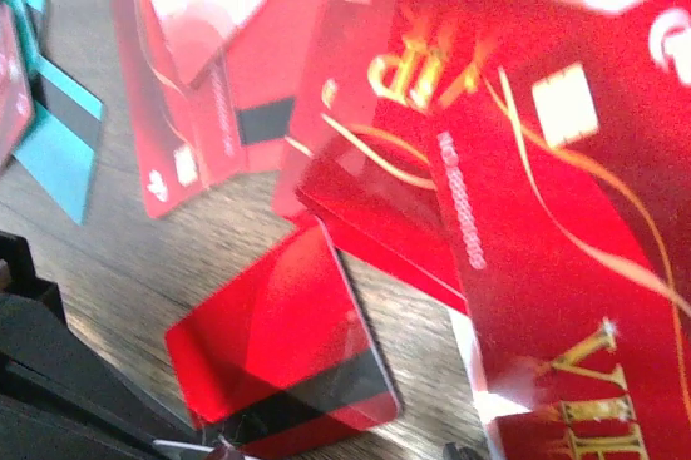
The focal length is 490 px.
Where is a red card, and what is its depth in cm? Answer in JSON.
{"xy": [277, 362], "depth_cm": 13.7}
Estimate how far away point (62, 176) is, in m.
0.217
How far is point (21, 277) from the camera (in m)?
0.159
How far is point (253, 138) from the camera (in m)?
0.135
